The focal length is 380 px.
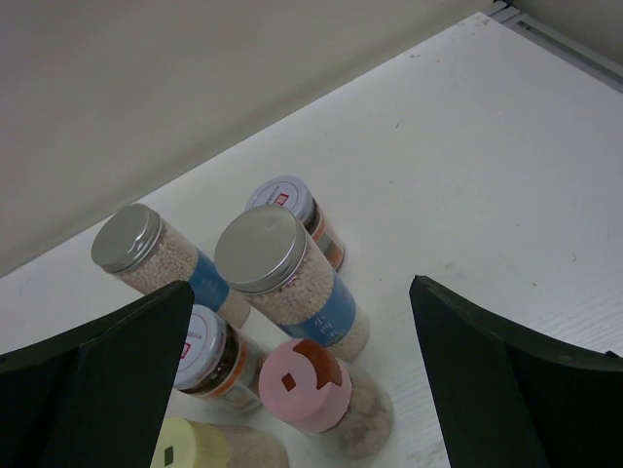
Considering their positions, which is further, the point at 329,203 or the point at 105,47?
the point at 105,47

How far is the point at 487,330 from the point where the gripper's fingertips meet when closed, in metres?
0.075

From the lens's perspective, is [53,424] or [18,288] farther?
[18,288]

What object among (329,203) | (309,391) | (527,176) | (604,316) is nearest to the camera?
(309,391)

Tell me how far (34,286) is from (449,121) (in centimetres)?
64.1

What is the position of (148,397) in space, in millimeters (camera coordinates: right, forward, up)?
(-48, 110, -46)

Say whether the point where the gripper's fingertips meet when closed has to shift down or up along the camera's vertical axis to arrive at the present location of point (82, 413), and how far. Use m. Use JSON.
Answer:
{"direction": "down", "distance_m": 0.018}

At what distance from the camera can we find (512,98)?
0.414m

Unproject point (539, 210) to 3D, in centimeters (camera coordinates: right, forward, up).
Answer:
(19.7, 33.0, 2.4)

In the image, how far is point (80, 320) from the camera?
49.5 cm

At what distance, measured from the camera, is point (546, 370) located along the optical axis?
0.203 feet

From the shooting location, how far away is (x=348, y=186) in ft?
1.434

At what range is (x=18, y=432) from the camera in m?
0.064

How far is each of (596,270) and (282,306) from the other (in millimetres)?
237

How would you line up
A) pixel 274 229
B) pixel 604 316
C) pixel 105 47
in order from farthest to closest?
pixel 105 47 → pixel 604 316 → pixel 274 229

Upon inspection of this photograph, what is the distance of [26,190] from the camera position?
22.67 inches

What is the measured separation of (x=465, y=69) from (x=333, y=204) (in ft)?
0.791

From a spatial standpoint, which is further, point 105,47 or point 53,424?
point 105,47

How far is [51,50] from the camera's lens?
0.454 meters

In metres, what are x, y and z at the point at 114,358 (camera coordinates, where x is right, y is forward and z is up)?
(-0.048, 0.092, -0.029)

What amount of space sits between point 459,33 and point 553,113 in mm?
207

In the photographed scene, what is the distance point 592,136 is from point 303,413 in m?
0.354

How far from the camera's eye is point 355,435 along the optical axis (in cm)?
26.8

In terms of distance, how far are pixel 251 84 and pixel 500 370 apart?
546 millimetres

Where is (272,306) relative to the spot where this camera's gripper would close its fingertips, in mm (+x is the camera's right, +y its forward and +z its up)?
(-20, 87, -23)

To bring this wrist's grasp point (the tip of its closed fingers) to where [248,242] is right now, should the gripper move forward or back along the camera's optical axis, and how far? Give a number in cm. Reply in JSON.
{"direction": "forward", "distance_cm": 8.2}

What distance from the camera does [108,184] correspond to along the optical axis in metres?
0.605
